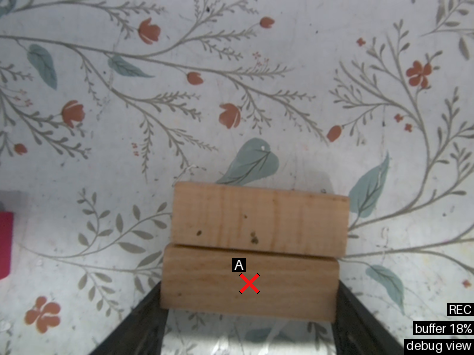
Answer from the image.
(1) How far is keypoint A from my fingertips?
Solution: 1.3 centimeters
